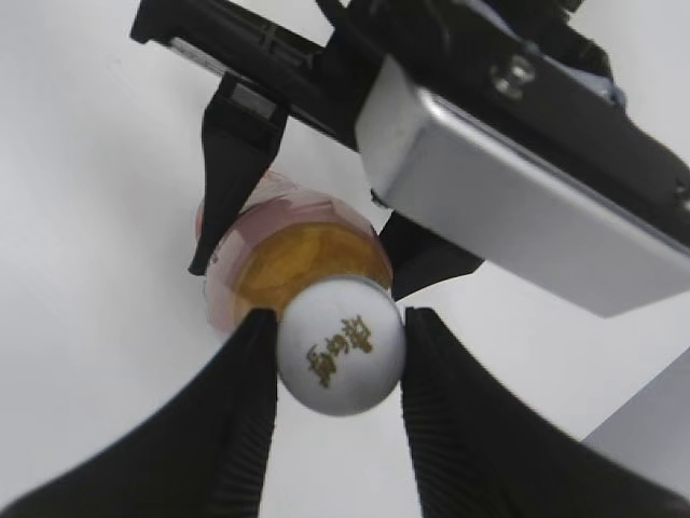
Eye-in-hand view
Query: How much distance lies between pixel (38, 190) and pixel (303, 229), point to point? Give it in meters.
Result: Close to 0.185 meters.
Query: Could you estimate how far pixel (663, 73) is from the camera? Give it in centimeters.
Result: About 44.0 centimeters.
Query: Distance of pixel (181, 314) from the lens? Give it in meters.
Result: It's about 0.314 meters away.
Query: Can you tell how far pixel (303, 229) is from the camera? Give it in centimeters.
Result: About 17.1 centimeters from the camera.
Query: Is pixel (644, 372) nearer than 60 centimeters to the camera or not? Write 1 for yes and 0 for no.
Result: 1
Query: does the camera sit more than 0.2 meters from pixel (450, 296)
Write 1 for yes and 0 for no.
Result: 1
